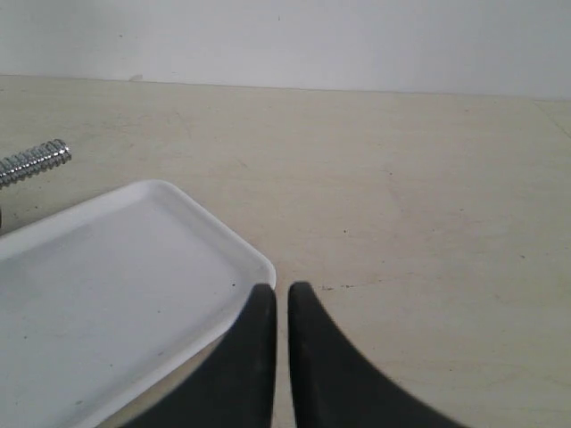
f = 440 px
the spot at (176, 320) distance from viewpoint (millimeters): 331
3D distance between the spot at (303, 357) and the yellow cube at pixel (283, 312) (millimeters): not in frame
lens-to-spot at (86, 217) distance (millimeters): 419
